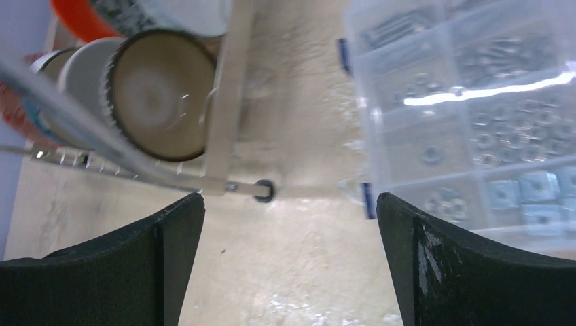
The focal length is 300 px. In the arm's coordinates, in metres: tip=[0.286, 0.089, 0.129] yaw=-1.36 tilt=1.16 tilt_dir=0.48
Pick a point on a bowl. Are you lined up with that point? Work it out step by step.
Bowl: at (159, 76)
Spot straight below the gripper: (367, 208)
Error right in the picture ≈ -0.134 m
Error up in the picture ≈ 0.108 m
Picture right, in the arm's axes = (cos(yaw), sin(yaw)) = (cos(-1.36), sin(-1.36)) = (0.209, -0.978)
Picture up, in the arm's axes = (-sin(yaw), cos(yaw)) = (0.978, 0.209)
Move = error right * picture right + error up * picture up = -0.134 * (0.209, -0.978) + 0.108 * (0.978, 0.209) = (0.078, 0.154) m
New position = tip + move = (0.286, 0.089) + (0.078, 0.154) = (0.364, 0.243) m
Length of the move = sqrt(0.078^2 + 0.154^2) = 0.173 m
Lined up (within 0.02 m)? 0.173 >= 0.02, so no
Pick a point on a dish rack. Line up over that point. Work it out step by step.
Dish rack: at (115, 159)
Spot straight below the gripper: (367, 208)
Error right in the picture ≈ -0.096 m
Error up in the picture ≈ 0.025 m
Picture right, in the arm's axes = (cos(yaw), sin(yaw)) = (cos(-1.36), sin(-1.36)) = (0.209, -0.978)
Picture up, in the arm's axes = (-sin(yaw), cos(yaw)) = (0.978, 0.209)
Move = error right * picture right + error up * picture up = -0.096 * (0.209, -0.978) + 0.025 * (0.978, 0.209) = (0.004, 0.099) m
New position = tip + move = (0.286, 0.089) + (0.004, 0.099) = (0.290, 0.188) m
Length of the move = sqrt(0.004^2 + 0.099^2) = 0.099 m
Lined up already (within 0.02 m)? 0.099 >= 0.02, so no
